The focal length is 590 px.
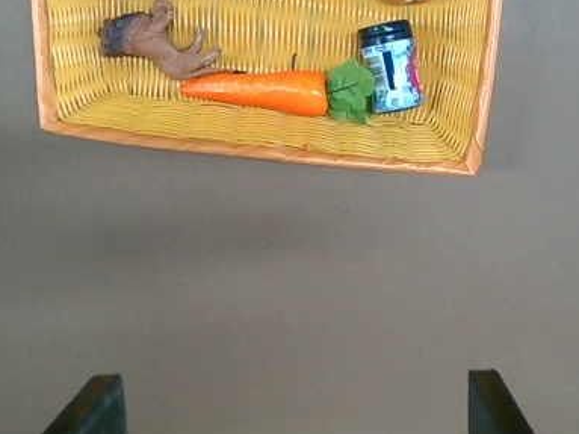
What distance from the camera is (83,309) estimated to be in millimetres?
641

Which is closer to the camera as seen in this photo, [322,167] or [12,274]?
[322,167]

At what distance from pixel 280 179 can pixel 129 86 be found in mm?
170

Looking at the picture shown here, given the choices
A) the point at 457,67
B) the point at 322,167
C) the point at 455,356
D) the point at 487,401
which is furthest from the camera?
the point at 455,356

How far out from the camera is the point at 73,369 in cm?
66.1

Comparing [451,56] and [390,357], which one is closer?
[451,56]

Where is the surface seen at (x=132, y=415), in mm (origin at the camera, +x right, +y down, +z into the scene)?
(-169, 213, 669)

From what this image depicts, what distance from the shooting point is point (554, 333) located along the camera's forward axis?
60.0 centimetres

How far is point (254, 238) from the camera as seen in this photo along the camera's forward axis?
1.979 ft

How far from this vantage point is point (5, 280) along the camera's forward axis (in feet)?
2.10

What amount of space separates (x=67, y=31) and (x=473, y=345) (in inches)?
19.70

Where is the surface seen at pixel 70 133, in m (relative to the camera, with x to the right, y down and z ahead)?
(-0.191, -0.074, 0.524)

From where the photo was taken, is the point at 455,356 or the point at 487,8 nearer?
the point at 487,8

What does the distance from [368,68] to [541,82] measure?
0.17m

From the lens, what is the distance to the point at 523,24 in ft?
1.72

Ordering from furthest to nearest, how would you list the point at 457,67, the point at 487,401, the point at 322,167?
1. the point at 322,167
2. the point at 457,67
3. the point at 487,401

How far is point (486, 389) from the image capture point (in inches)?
5.35

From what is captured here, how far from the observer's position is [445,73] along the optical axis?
0.53 meters

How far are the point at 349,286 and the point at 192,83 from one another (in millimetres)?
256

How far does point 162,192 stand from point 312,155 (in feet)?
0.56

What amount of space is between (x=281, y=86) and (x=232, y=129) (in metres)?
0.06

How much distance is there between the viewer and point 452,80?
526mm

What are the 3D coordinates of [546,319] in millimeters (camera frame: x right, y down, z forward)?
(267, 107, 597)
